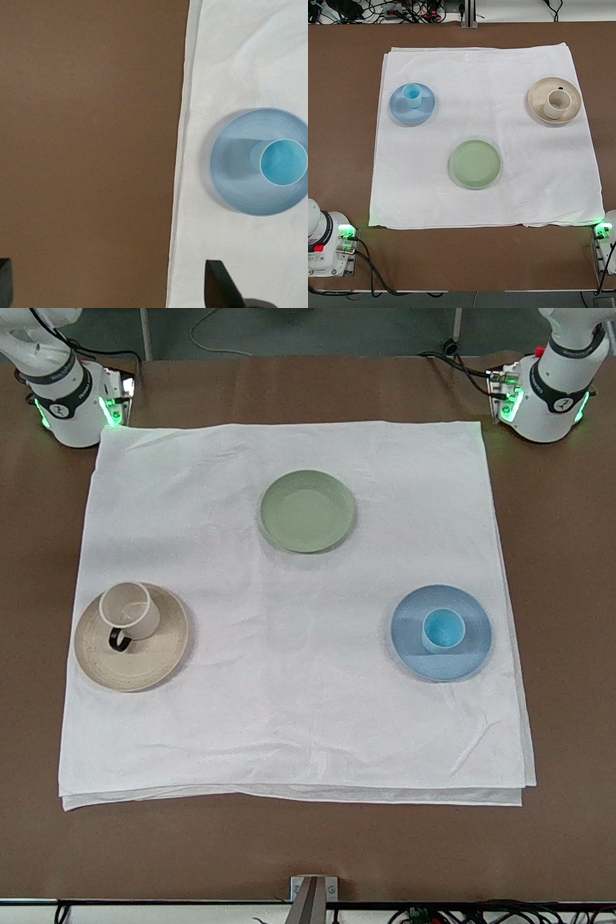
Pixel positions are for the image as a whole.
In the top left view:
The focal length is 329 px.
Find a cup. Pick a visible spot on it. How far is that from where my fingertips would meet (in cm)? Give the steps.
Where the fingertips would meet: pixel (108, 279), depth ≈ 16.4 cm
Cup: pixel (283, 161), depth ≈ 56.5 cm
Ahead = object depth - fingertip depth = 56.5 - 16.4 = 40.1 cm
Right of the fingertips ≈ 27.7 cm
Down from the fingertips ≈ -5.0 cm
Total distance = √(ahead² + right² + down²) = √(40.1² + 27.7² + (-5.0)²) = 49.0 cm
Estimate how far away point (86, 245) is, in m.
0.64
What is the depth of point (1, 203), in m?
0.64
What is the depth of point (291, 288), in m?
0.63
